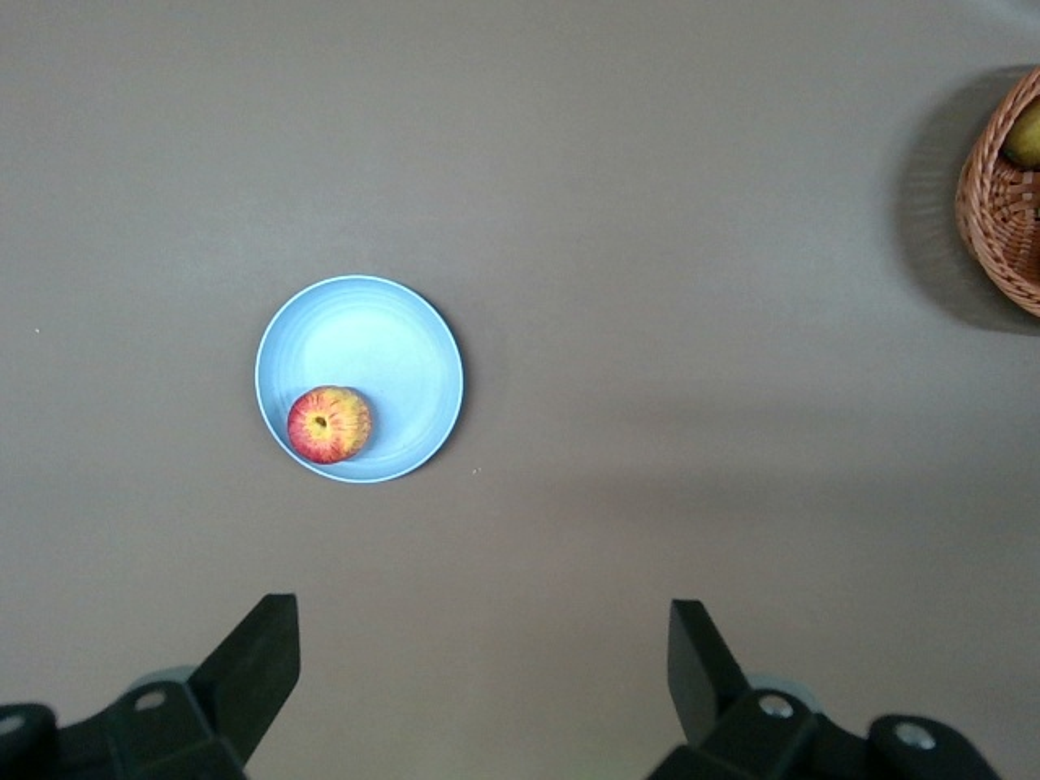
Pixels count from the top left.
For a product photo, which of the blue plate seen at [363, 333] or the small red-and-yellow apple seen at [330, 418] would need the bigger light tent? The blue plate
Claim one: the blue plate seen at [363, 333] is longer than the small red-and-yellow apple seen at [330, 418]. Claim two: the blue plate seen at [363, 333] is shorter than the small red-and-yellow apple seen at [330, 418]. Which one can be accepted, claim one or claim two? Claim one
Of two statements, 'the small red-and-yellow apple seen at [330, 418] is left of the centre' and 'the small red-and-yellow apple seen at [330, 418] is right of the centre', which is true, the second or the first? The first
